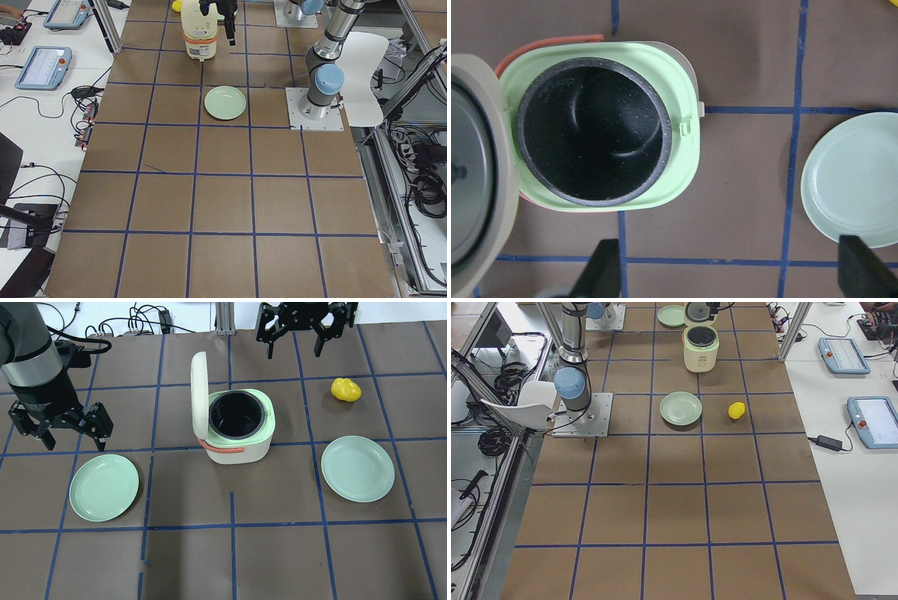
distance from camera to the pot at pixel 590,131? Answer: 42.7 cm
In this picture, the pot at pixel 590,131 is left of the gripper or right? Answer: Left
